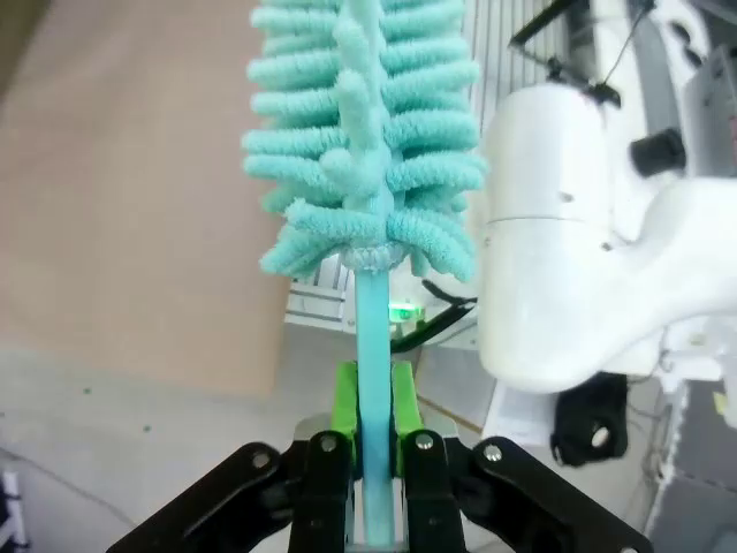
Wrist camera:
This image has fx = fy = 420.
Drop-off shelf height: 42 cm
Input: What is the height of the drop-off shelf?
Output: The drop-off shelf height is 42 cm.
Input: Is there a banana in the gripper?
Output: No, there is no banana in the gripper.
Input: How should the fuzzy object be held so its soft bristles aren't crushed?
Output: Grip it by the handle.
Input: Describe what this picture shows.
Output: A black gripper with green fingertips holds a fuzzy teal brush by its handle, with a tan surface on the left and white robotic equipment on the right.
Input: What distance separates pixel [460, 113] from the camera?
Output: 10.9 cm from the camera.
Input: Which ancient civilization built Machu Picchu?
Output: Machu Picchu was built by the Inca civilization.
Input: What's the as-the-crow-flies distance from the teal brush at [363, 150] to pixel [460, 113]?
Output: Looks like 3.1 cm.
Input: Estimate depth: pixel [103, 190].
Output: Around 39.8 cm.
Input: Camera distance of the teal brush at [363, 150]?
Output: Somewhere near 10.3 cm.
